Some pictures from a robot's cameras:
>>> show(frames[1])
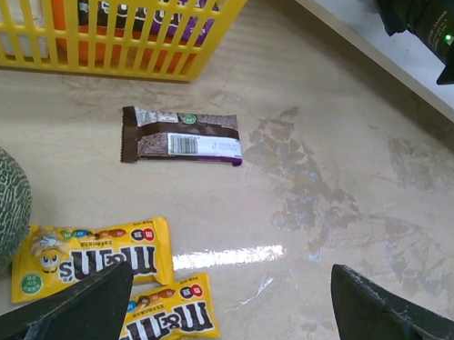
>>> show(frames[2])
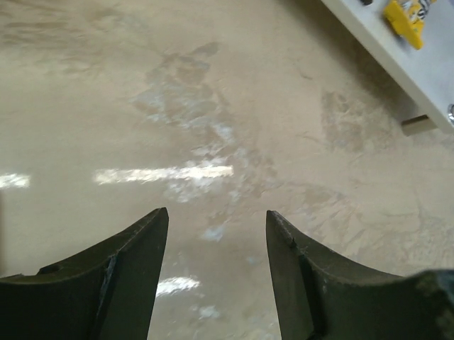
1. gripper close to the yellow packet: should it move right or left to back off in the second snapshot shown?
left
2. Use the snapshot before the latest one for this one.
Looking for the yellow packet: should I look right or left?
left
